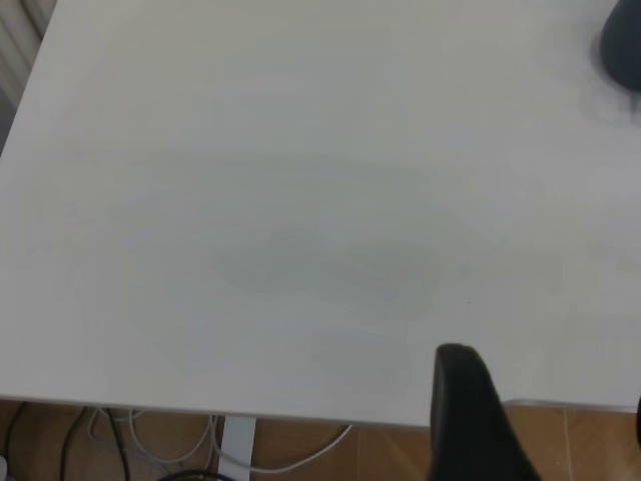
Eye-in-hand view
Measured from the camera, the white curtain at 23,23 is 65.1 cm away.
